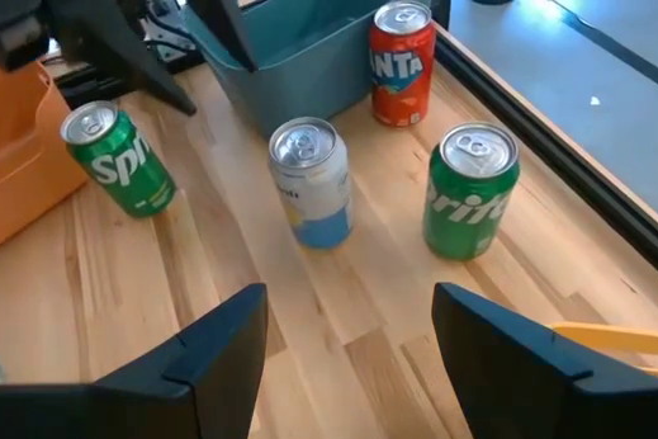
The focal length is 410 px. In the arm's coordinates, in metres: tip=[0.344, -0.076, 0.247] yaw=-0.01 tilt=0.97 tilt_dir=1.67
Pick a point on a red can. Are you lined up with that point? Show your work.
Red can: at (403, 32)
Spot straight below the gripper: (381, 437)
Gap right in the image ≈ 0.049 m
Gap up in the image ≈ 0.322 m
Image right, in the arm's axes = (cos(yaw), sin(yaw)) = (cos(-0.01), sin(-0.01)) = (1.000, -0.010)
Image up, in the arm's axes = (-sin(yaw), cos(yaw)) = (0.010, 1.000)
Move = gap right × image right + gap up × image up = 0.049 × (1.000, -0.010) + 0.322 × (0.010, 1.000) = (0.052, 0.322) m
New position = tip + move = (0.344, -0.076) + (0.052, 0.322) = (0.396, 0.246) m
Length of the move = √(0.052² + 0.322²) = 0.326 m
Lined up (within 0.02 m)? 0.326 ≥ 0.02, so no
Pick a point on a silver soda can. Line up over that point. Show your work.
Silver soda can: at (307, 147)
Spot straight below the gripper: (381, 437)
Gap right in the image ≈ -0.040 m
Gap up in the image ≈ 0.189 m
Image right, in the arm's axes = (cos(yaw), sin(yaw)) = (cos(-0.01), sin(-0.01)) = (1.000, -0.010)
Image up, in the arm's axes = (-sin(yaw), cos(yaw)) = (0.010, 1.000)
Move = gap right × image right + gap up × image up = -0.040 × (1.000, -0.010) + 0.189 × (0.010, 1.000) = (-0.038, 0.189) m
New position = tip + move = (0.344, -0.076) + (-0.038, 0.189) = (0.306, 0.113) m
Length of the move = √((-0.038)² + 0.189²) = 0.193 m
Lined up already (within 0.02 m)? 0.193 ≥ 0.02, so no
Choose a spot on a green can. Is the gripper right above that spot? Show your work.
Green can: at (474, 169)
Spot straight below the gripper: (381, 437)
Gap right in the image ≈ 0.080 m
Gap up in the image ≈ 0.153 m
Image right, in the arm's axes = (cos(yaw), sin(yaw)) = (cos(-0.01), sin(-0.01)) = (1.000, -0.010)
Image up, in the arm's axes = (-sin(yaw), cos(yaw)) = (0.010, 1.000)
Move = gap right × image right + gap up × image up = 0.080 × (1.000, -0.010) + 0.153 × (0.010, 1.000) = (0.082, 0.152) m
New position = tip + move = (0.344, -0.076) + (0.082, 0.152) = (0.426, 0.076) m
Length of the move = √(0.082² + 0.152²) = 0.173 m
Lined up (within 0.02 m)? 0.173 ≥ 0.02, so no
